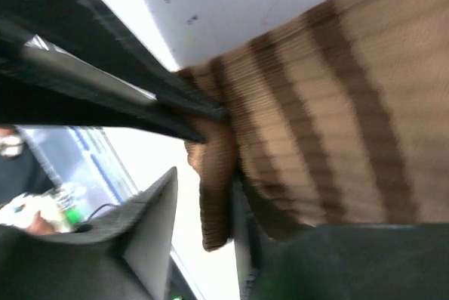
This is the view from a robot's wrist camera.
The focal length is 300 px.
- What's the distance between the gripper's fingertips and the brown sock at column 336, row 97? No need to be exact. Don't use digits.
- Eight centimetres.
